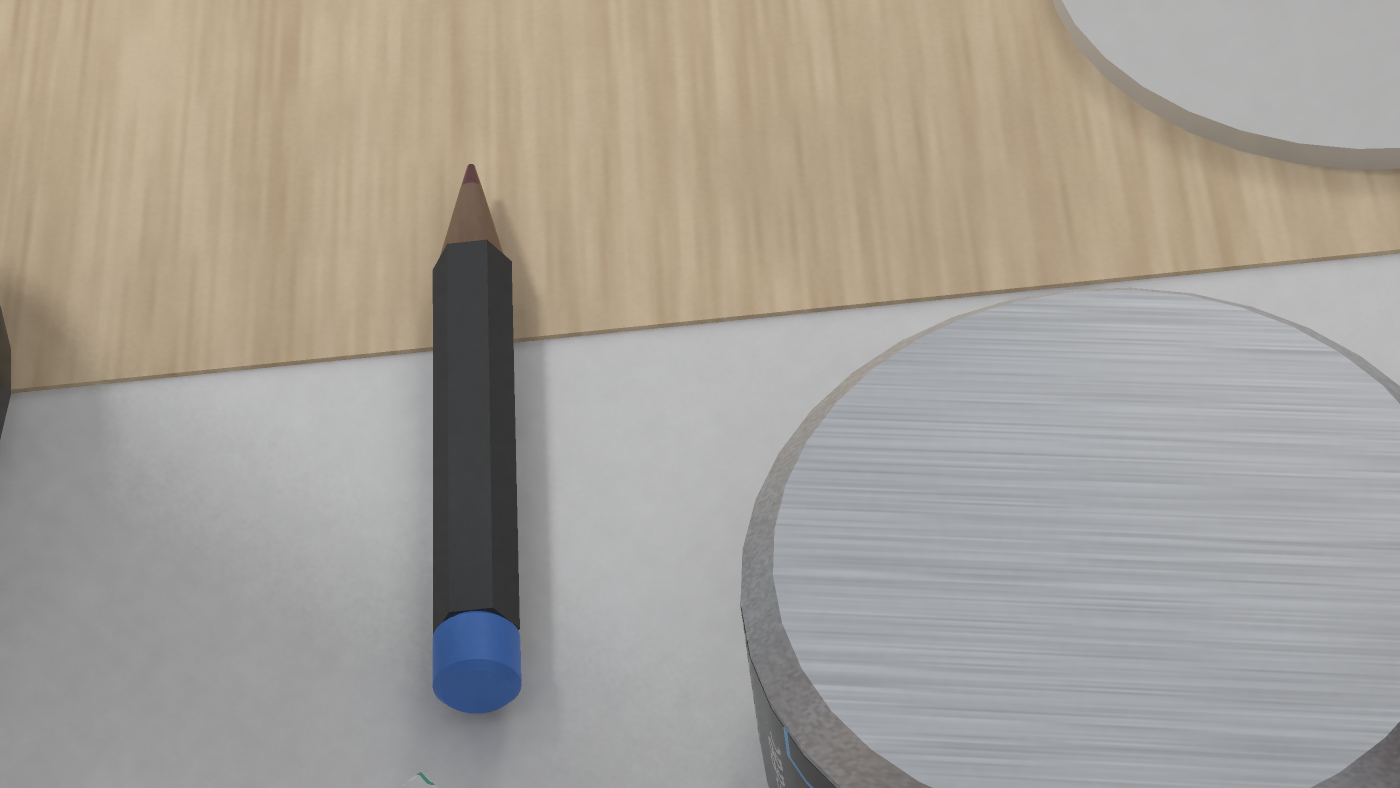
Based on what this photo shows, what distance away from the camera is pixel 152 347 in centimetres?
45.2

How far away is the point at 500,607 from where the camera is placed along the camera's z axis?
40.6cm

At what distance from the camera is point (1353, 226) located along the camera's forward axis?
0.45 m

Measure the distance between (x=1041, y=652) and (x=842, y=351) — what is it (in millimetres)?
87

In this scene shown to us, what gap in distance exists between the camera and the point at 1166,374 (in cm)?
38.7

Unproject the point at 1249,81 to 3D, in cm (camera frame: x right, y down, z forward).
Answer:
(7.6, -4.3, 46.0)

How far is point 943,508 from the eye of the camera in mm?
377

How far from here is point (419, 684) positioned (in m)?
0.41

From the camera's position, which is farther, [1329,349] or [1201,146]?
[1201,146]

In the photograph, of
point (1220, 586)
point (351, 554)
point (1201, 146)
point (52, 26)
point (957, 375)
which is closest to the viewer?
point (1220, 586)

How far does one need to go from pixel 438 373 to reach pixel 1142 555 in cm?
10.8

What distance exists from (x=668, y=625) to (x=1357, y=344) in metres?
0.10

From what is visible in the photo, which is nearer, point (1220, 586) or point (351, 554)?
point (1220, 586)

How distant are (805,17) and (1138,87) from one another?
2.03 inches

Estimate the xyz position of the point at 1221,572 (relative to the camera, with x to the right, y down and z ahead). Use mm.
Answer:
(58, 20, 367)

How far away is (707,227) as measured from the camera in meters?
0.46

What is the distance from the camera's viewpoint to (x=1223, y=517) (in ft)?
1.22
